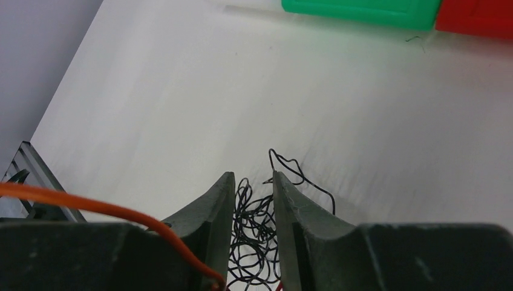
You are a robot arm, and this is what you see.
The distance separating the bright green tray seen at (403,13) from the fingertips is 13.9 cm.
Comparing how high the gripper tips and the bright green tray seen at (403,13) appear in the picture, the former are lower.
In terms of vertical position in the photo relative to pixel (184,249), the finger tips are further up.
